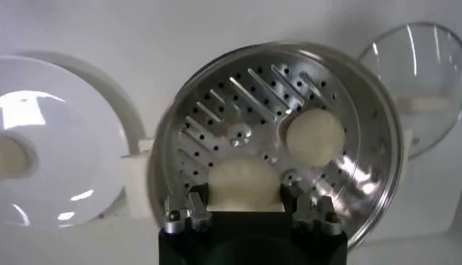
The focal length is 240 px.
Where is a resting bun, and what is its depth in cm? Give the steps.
Position in the image: (315, 137)
Edges: (295, 158), (336, 117)
Apparent size = sqrt((336 - 295)^2 + (158 - 117)^2) = 58 px
Real size: about 7.3 cm
Depth = focal length * real size / apparent size = 240 * 7.3 / 58 = 30.2 cm
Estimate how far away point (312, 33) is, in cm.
43.8
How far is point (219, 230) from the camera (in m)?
0.14
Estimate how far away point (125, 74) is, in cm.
41.7
